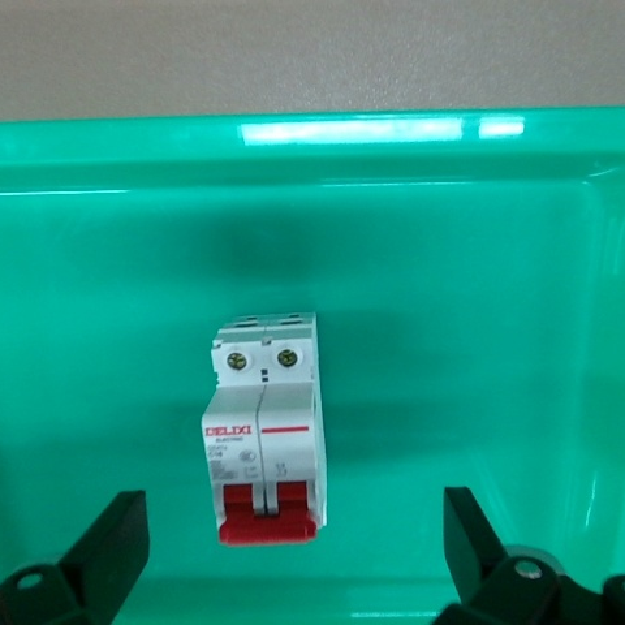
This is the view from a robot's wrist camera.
The displacement from the fingertips to the breaker near x=263, y=417 in the end-effector frame is 1.0 centimetres to the left, 2.6 centimetres up and 0.4 centimetres forward.
To be level with the green tray near x=495, y=263, the gripper must still advance 5.2 centimetres.
The end-effector-frame vertical offset from the gripper line to the green tray near x=495, y=263 comes out to 7.5 centimetres up.
Taken left-right from the claw, the green tray near x=495, y=263 is located 8.0 centimetres to the right.
